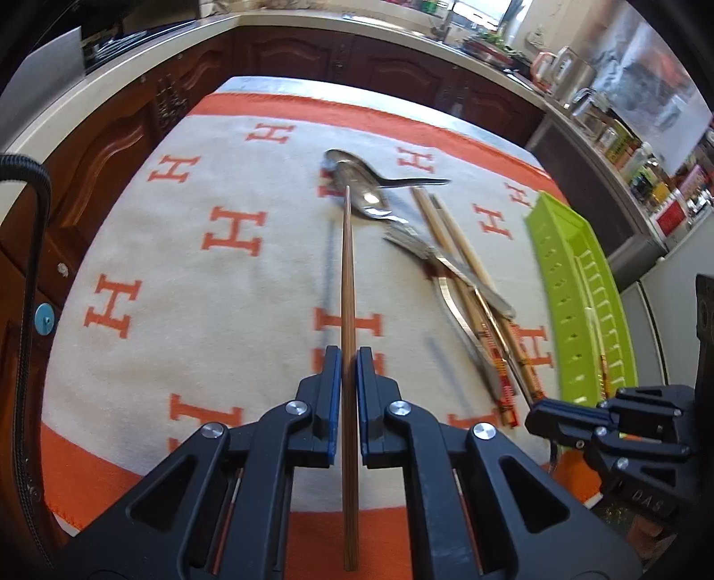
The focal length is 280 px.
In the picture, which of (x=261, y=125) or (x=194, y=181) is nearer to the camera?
(x=194, y=181)

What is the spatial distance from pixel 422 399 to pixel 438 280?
9.7cm

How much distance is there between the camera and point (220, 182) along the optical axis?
0.723 ft

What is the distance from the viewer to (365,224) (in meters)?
0.229

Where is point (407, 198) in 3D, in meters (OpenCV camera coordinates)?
(0.058, -0.081, 0.262)

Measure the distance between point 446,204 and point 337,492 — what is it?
0.276 meters

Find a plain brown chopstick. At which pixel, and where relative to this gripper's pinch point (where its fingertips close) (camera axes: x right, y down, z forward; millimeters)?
(348, 277), offset (0, -36, 30)

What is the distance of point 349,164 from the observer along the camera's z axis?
0.801 feet

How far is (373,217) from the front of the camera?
0.763 ft

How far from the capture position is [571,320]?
0.655 ft

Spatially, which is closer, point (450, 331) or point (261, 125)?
point (450, 331)

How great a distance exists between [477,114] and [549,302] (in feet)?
2.812

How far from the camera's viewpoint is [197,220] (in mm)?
194

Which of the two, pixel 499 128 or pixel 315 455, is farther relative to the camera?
pixel 499 128

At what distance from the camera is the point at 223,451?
0.195 ft

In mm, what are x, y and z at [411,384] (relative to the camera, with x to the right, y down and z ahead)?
(40, 68, 167)

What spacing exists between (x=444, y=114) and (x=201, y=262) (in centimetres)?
50.4

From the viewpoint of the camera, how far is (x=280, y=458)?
58 millimetres

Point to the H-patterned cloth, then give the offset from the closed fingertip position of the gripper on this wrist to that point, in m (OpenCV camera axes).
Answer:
(232, 277), offset (-0.081, -0.037, 0.047)
